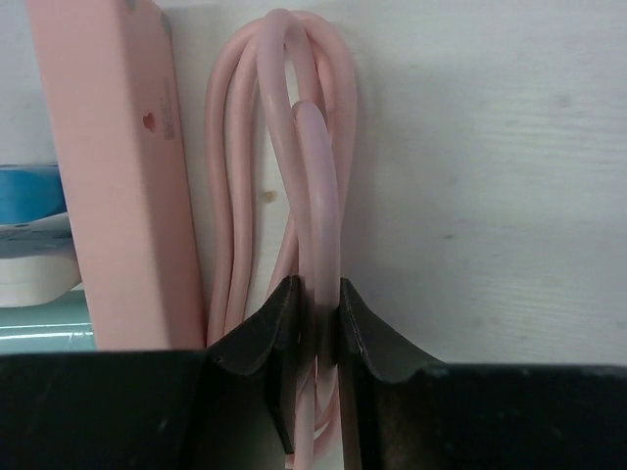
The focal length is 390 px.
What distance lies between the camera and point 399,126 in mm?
138

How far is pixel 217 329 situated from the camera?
0.169 metres

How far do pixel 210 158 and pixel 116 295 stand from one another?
0.204ft

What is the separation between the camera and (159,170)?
0.138 meters

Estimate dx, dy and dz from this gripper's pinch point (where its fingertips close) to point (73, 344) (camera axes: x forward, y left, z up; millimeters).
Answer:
(1, 96, -23)

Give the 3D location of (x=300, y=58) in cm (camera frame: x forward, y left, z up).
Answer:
(13.1, 0.7, 6.3)

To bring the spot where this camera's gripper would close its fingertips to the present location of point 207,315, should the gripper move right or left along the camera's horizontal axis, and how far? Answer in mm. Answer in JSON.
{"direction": "left", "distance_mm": 51}

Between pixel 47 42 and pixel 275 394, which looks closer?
pixel 275 394

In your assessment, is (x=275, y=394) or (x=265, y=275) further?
(x=265, y=275)

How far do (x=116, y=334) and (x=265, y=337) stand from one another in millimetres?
82

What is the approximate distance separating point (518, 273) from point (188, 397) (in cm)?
13.5

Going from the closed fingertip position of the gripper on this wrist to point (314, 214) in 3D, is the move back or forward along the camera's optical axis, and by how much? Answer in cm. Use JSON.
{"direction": "back", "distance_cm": 3.3}

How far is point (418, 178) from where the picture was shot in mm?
141

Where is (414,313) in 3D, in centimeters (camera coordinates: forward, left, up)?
(15.4, -3.7, -2.9)

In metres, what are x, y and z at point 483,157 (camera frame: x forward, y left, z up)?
(0.133, -0.056, 0.029)

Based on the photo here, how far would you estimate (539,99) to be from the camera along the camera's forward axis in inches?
4.90

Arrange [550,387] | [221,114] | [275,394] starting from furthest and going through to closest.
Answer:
[221,114]
[275,394]
[550,387]

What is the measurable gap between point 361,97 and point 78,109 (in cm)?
9.3

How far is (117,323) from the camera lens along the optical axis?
0.139 metres

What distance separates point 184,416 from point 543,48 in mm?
142

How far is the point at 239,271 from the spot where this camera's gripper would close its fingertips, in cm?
3.6

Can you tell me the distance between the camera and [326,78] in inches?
5.32

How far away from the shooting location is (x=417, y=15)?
0.418 ft

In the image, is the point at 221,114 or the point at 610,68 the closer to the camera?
the point at 610,68

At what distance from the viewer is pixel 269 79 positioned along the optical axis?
117 mm

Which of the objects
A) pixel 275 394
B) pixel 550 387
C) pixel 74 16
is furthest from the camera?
pixel 74 16

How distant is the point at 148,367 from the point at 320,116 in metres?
0.100
